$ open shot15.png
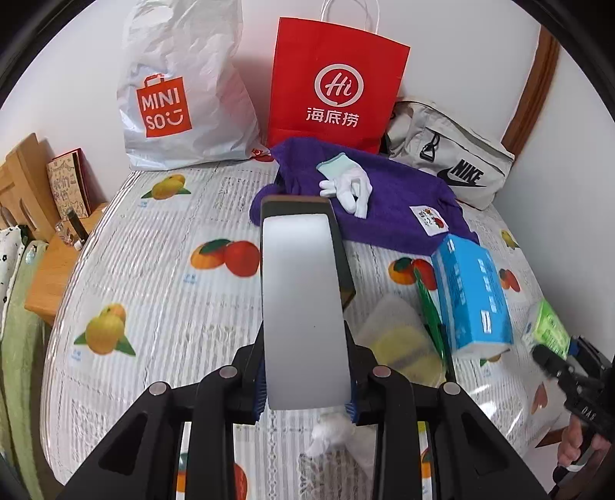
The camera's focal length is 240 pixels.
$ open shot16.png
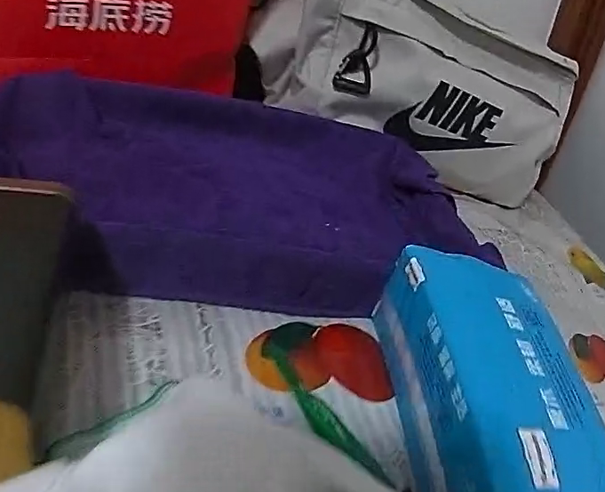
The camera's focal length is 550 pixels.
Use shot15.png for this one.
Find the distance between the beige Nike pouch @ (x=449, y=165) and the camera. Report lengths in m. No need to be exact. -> 0.39
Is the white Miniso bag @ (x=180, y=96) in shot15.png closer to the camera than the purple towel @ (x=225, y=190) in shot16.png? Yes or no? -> yes
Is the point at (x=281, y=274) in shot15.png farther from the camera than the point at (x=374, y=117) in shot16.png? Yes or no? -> no
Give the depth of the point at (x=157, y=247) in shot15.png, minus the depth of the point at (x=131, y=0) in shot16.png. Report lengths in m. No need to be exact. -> -0.12
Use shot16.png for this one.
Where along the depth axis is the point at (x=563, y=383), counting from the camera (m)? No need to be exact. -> 0.23
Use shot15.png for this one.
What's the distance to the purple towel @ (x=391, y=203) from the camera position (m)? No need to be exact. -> 0.38
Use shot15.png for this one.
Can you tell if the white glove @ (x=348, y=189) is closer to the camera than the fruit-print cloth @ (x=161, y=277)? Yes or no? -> no
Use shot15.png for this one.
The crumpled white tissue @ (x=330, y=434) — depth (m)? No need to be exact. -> 0.17
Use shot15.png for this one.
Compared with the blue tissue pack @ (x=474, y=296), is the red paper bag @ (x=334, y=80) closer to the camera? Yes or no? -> no
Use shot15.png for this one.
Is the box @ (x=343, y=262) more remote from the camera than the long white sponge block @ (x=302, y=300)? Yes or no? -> yes
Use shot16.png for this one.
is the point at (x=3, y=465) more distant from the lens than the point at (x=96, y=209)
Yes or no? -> no
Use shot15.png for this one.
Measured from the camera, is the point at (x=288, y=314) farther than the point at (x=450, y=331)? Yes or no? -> no
